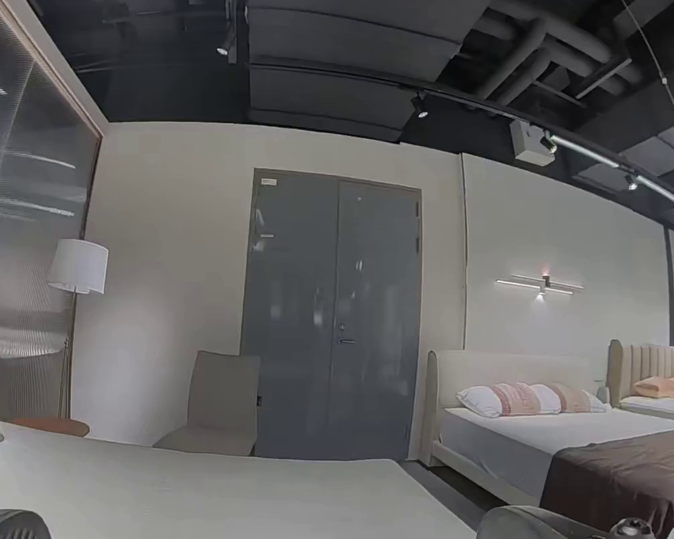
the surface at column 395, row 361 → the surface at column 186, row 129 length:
2.65 m.
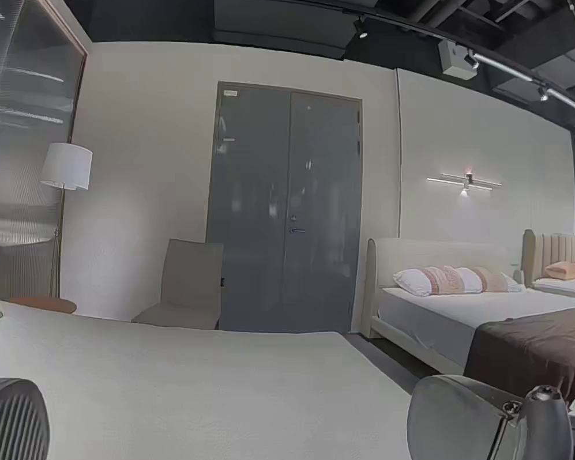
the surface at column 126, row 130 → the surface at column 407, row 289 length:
2.90 m.
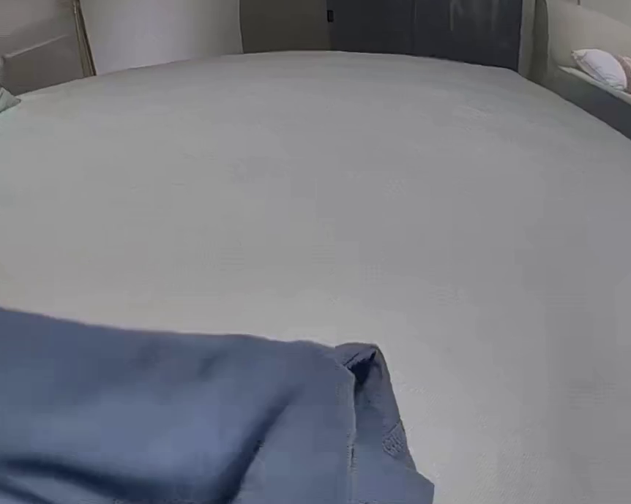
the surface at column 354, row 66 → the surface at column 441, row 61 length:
0.40 m.
